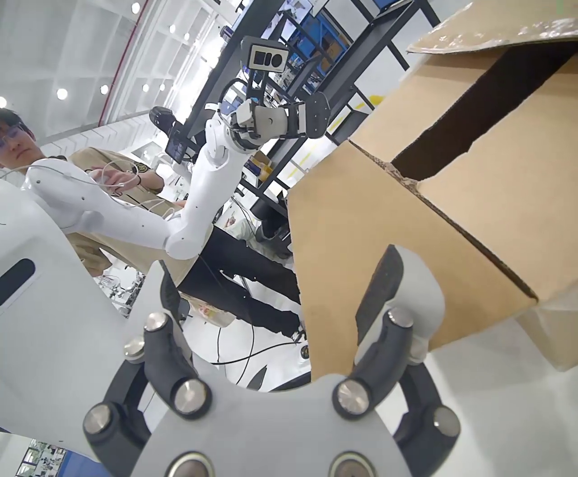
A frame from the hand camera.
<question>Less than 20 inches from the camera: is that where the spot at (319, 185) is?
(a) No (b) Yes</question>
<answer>b</answer>
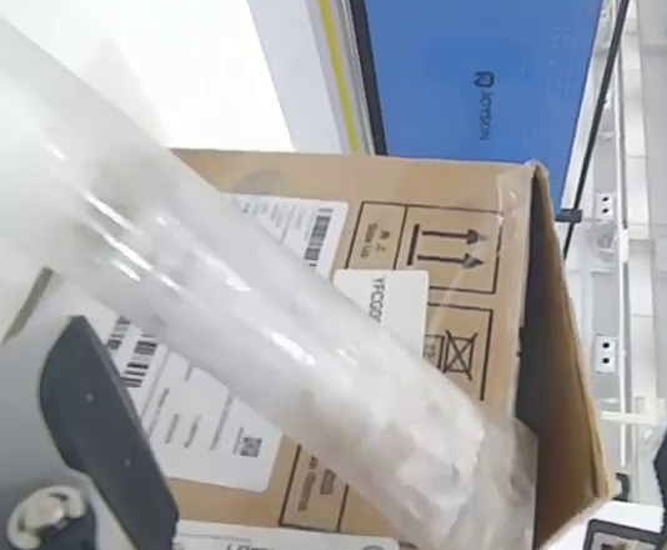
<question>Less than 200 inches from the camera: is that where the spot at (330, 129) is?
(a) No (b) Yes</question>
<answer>b</answer>
